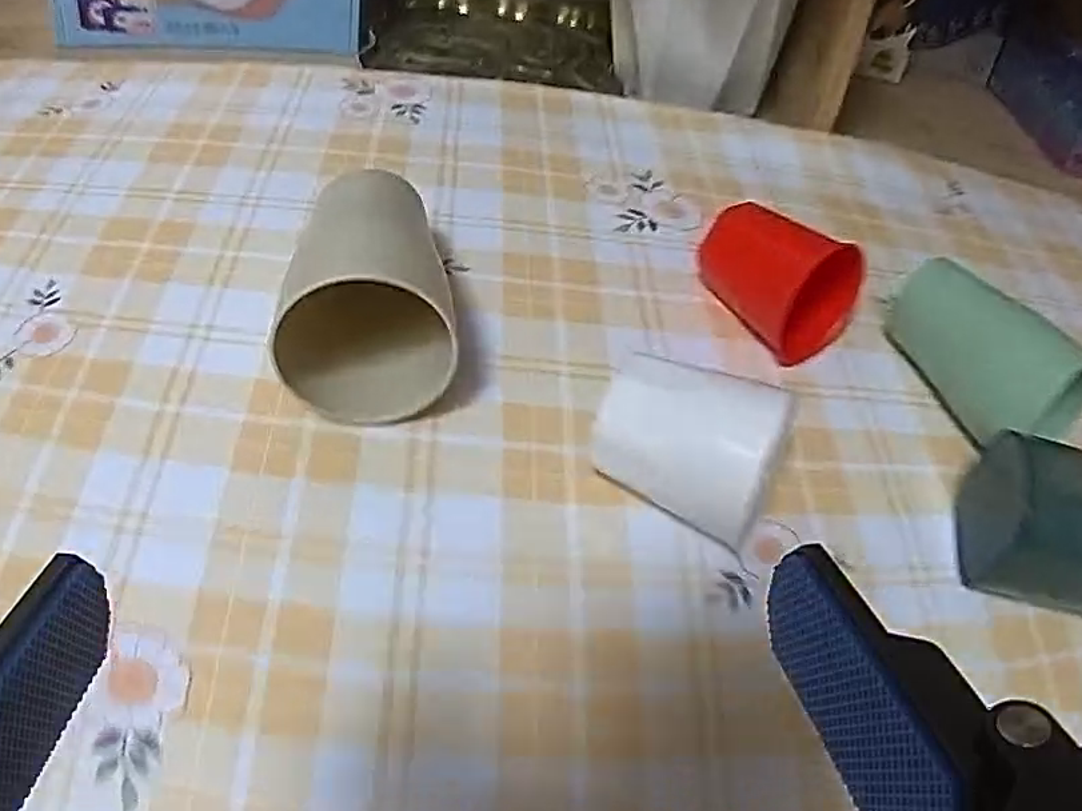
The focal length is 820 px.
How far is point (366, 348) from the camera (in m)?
0.340
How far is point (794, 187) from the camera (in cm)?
50.0
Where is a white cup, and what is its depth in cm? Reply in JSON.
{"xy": [694, 448], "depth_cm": 27.2}
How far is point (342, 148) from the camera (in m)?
0.483
